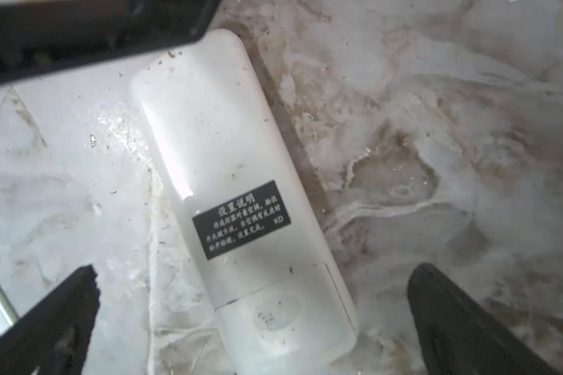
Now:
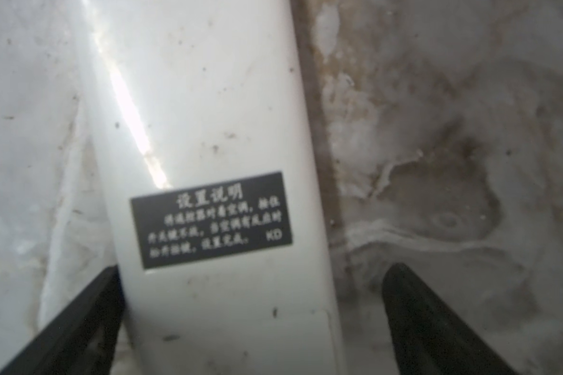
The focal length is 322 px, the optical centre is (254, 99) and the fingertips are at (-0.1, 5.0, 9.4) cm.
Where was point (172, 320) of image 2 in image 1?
[230, 289]
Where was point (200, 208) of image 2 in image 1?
[232, 213]
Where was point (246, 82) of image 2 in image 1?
[241, 133]
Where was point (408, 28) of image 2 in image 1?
[337, 75]
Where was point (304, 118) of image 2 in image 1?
[282, 145]
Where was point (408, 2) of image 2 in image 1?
[333, 59]
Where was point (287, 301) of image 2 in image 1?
[297, 261]
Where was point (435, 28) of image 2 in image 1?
[354, 70]
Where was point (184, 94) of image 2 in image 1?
[209, 149]
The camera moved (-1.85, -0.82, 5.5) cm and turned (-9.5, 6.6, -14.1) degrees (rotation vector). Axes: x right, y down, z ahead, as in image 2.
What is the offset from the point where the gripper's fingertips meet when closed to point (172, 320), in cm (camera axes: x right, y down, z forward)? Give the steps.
Same point in image 1: (230, 289)
Lens distortion: small
With the camera's turn undone = (230, 289) rotated by (9.5, -6.6, 14.1) degrees = (159, 212)
Shift in y = 212 − 320 = -108 px
Pixels from centre = 212 − 99 = 113 px
Depth = (focal length × move down − pixels from centre × move ahead) / shift = (322 × (-0.82) − 113 × 5.5) / (-108) = (-264.04 − 621.5) / (-108) = -885.54 / (-108) = 8.2 cm
Right of the camera ≈ -2.1 cm
Down from the camera ≈ 5.3 cm
From the fingertips = (right, down, depth) − fingertips = (-2.1, 5.3, 8.2) − (-0.1, 5.0, 9.4) = (-2.0, 0.3, -1.2) cm
Between the fingers? yes
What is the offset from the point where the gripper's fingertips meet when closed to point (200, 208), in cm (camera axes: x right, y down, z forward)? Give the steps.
Same point in image 1: (232, 213)
Lens distortion: small, but non-square pixels can throw off triangulation
Depth by eye ≈ 7.7 cm
Right of the camera ≈ -1.3 cm
Down from the camera ≈ 2.4 cm
From the fingertips = (right, down, depth) − fingertips = (-1.3, 2.4, 7.7) − (-0.1, 5.0, 9.4) = (-1.2, -2.6, -1.7) cm
Between the fingers? no
